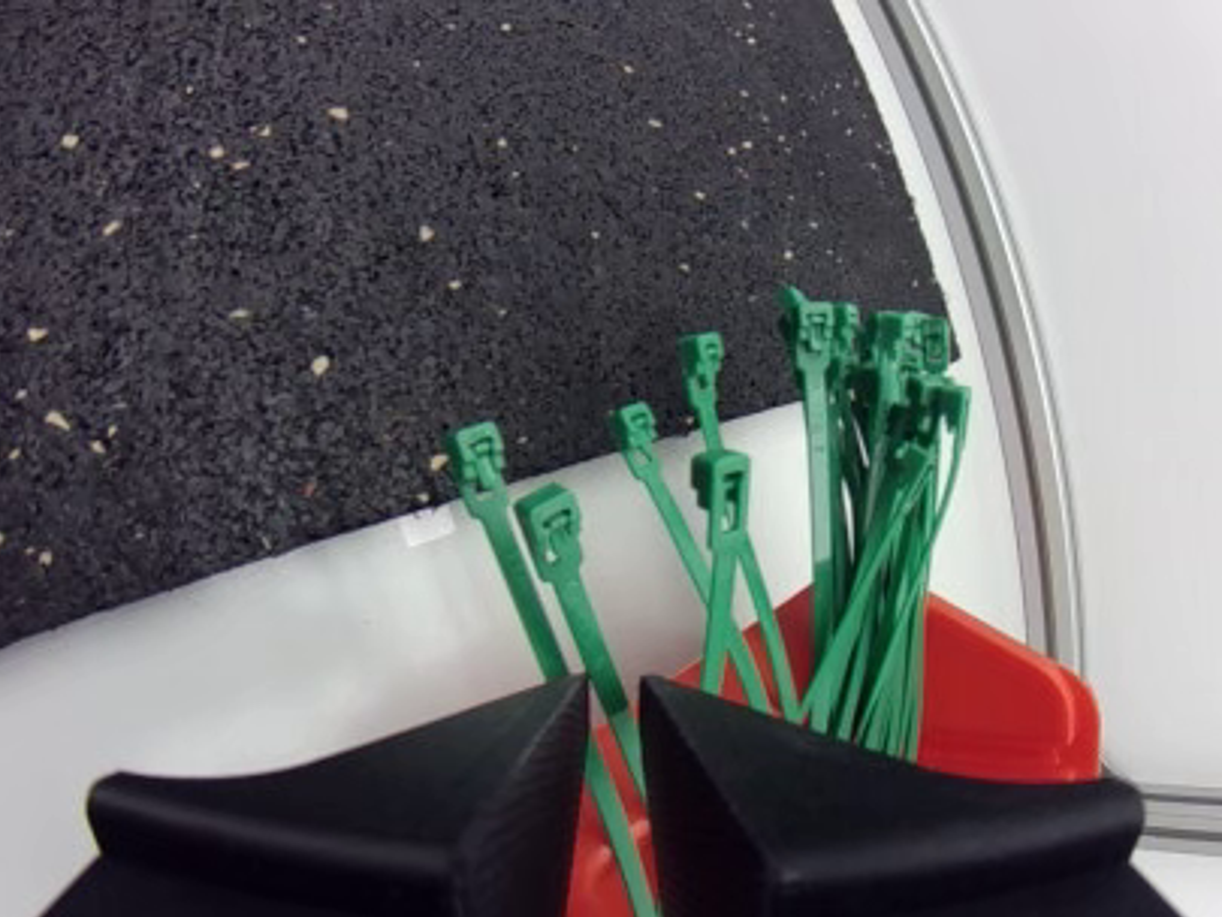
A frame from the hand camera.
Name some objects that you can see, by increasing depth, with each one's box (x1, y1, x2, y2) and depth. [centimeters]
1. green cable tie: [516, 483, 646, 796], 11.5 cm
2. green cable tie: [679, 332, 724, 452], 13.5 cm
3. green cable tie: [609, 401, 772, 715], 13.6 cm
4. green cable tie: [781, 287, 842, 658], 14.2 cm
5. green cable tie: [920, 317, 953, 377], 16.8 cm

